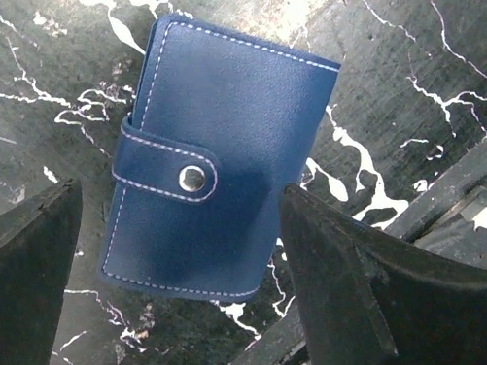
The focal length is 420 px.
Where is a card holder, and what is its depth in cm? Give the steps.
Position in the image: (223, 160)
Edges: (167, 296), (249, 36)
Span in the image = √((249 − 167)² + (296 − 36)²) = 273 px
Real span ≈ 10.6 cm
Depth = focal length × real span ÷ span in the image = 420 × 10.6 ÷ 273 = 16.3 cm
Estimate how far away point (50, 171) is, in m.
0.177
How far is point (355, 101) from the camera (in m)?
0.184
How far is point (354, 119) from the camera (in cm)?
18.7
